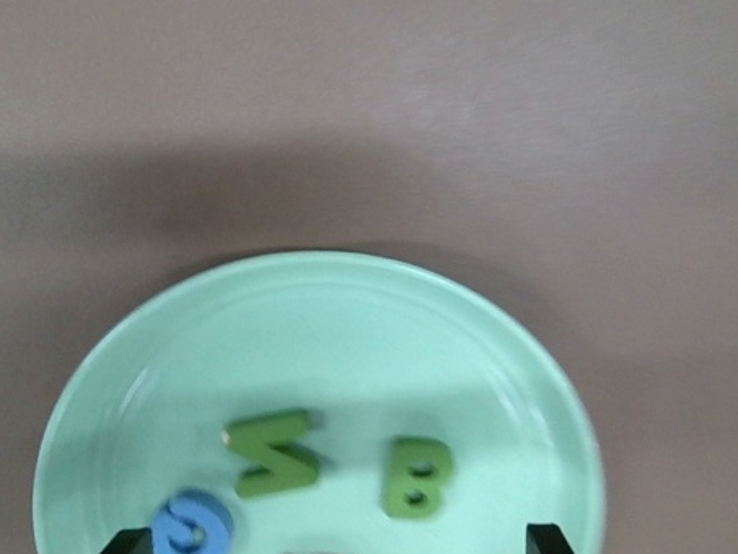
<question>What's the camera's distance to the mint green plate at [315, 323]? Report lengths in inches. Number only.</question>
<answer>8.7</answer>
<question>Depth to pixel [113, 432], please. Report lengths in inches. Number only.</question>
<answer>8.9</answer>
<question>At what distance from the camera does the green Z-shaped letter at [272, 453] appear? Report lengths in inches. Number only.</question>
<answer>8.9</answer>
<question>Is pixel [636, 178] less than 20 inches from the camera? Write 1 for yes and 0 for no.</question>
<answer>1</answer>
